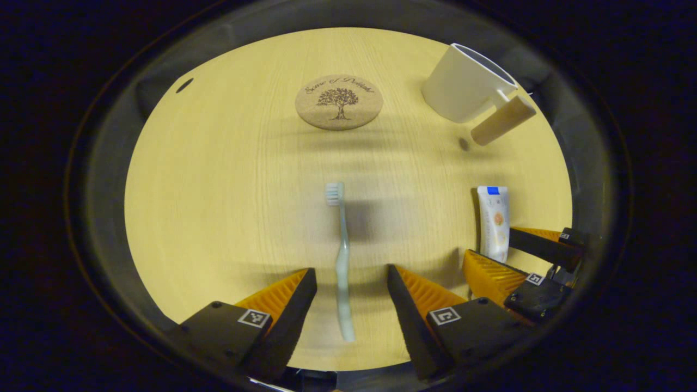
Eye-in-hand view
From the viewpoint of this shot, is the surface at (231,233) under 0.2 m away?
yes
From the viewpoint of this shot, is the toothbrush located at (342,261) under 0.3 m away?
yes
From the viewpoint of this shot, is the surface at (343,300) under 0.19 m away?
yes
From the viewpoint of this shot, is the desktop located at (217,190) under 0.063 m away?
no
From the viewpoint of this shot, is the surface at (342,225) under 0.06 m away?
no
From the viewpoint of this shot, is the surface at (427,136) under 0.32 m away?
yes
